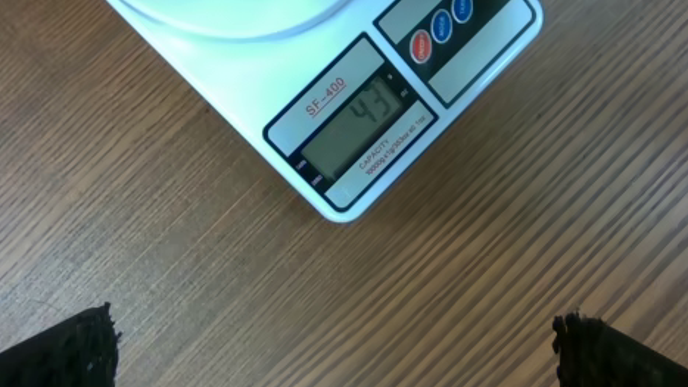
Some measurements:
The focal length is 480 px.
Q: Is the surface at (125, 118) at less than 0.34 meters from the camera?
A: yes
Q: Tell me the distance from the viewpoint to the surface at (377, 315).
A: 0.255 meters or so.
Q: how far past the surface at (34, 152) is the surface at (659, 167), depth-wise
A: Estimated 0.042 meters.
